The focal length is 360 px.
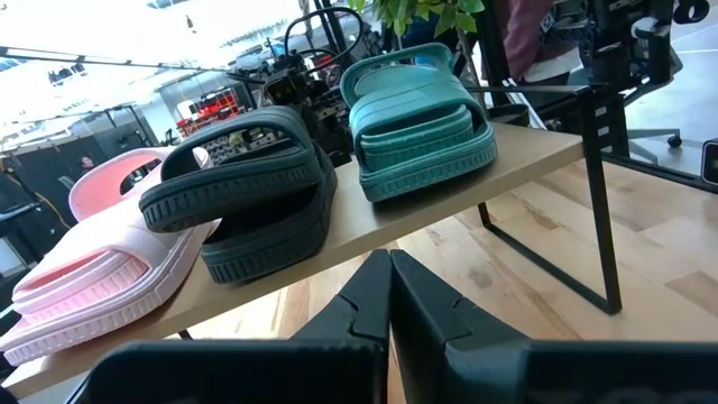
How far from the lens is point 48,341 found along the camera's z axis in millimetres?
207

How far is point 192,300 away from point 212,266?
0.112 ft

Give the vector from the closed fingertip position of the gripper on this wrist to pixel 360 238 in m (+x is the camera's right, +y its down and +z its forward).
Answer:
(-0.011, 0.003, 0.133)

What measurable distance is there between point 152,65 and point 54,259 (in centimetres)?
446.3

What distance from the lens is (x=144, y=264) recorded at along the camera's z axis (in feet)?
0.779

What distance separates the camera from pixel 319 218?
0.241m

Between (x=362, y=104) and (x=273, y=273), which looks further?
(x=362, y=104)

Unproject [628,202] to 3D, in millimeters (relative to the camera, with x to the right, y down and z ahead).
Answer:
(309, -3, 415)

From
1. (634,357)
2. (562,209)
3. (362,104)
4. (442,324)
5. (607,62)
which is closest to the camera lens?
(634,357)

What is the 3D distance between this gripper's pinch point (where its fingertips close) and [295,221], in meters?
0.129

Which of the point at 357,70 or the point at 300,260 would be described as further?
the point at 357,70

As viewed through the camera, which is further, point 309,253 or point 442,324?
point 309,253

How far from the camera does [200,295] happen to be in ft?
0.791

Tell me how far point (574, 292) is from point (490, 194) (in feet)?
0.508

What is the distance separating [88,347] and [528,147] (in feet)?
1.089

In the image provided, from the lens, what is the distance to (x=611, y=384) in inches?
1.40

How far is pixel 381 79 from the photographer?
330 millimetres

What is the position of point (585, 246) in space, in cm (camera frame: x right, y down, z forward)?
(23.4, 4.3, 37.8)

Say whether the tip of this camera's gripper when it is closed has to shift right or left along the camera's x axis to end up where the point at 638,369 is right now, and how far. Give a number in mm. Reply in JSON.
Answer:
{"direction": "right", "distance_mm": 17}

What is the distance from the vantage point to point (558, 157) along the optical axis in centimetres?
25.0

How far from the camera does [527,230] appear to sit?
0.440 m

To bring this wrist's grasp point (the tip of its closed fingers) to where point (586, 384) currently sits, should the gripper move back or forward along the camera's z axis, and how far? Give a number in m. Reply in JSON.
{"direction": "back", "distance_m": 0.074}

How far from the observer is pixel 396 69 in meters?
0.336

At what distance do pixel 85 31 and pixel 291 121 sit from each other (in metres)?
4.801

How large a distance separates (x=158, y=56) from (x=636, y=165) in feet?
14.715

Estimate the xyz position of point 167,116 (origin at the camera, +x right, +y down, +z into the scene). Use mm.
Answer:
(-2174, -998, 4050)

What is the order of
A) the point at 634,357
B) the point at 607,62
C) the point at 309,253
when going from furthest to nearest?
the point at 607,62
the point at 309,253
the point at 634,357
